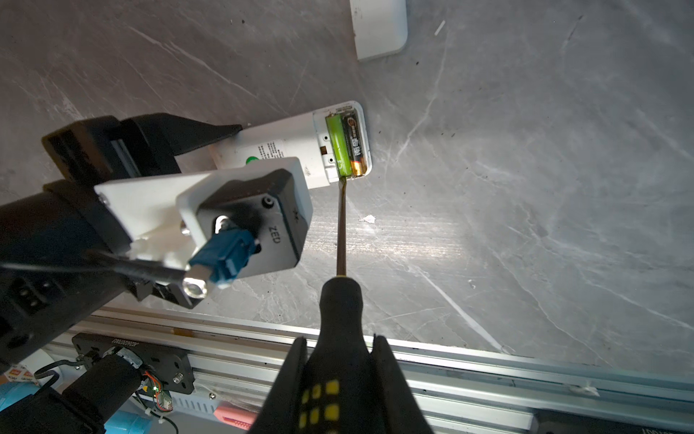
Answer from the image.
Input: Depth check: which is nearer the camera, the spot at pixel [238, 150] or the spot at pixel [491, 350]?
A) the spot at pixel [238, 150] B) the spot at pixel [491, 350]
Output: A) the spot at pixel [238, 150]
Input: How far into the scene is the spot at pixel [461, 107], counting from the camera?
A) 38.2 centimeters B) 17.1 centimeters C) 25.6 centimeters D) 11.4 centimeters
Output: B) 17.1 centimeters
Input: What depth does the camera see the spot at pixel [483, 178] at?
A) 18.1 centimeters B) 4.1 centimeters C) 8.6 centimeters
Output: A) 18.1 centimeters
